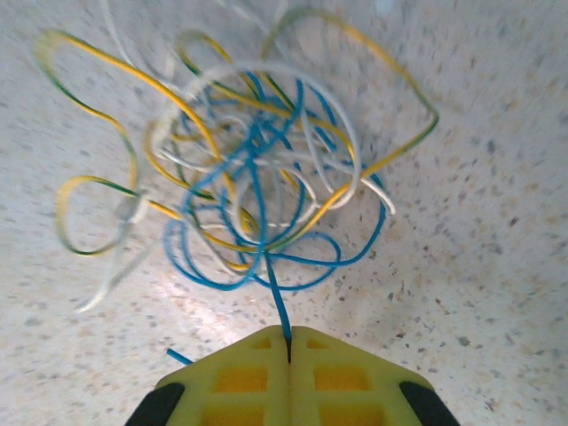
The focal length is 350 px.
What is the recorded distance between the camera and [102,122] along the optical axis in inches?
6.59

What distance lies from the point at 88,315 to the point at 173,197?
0.070 m

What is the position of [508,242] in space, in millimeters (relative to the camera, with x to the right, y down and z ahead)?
(83, 10, 128)

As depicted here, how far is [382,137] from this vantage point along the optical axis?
0.139 m

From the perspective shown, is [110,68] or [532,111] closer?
[532,111]

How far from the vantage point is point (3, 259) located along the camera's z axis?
0.175m

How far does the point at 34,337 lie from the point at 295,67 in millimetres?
178

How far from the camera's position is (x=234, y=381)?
74 millimetres

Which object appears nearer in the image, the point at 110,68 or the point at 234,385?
the point at 234,385

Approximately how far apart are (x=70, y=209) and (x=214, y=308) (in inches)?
3.45

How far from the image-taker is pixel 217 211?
0.152 metres

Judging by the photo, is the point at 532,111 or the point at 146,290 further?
the point at 146,290

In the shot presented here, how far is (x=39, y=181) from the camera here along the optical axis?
0.568 ft

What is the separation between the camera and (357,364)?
71mm

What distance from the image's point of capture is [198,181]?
154 millimetres

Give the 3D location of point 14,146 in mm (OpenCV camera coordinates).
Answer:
(-140, -36, 178)

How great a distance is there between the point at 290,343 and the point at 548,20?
0.150 m

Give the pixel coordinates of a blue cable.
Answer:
(280, 305)
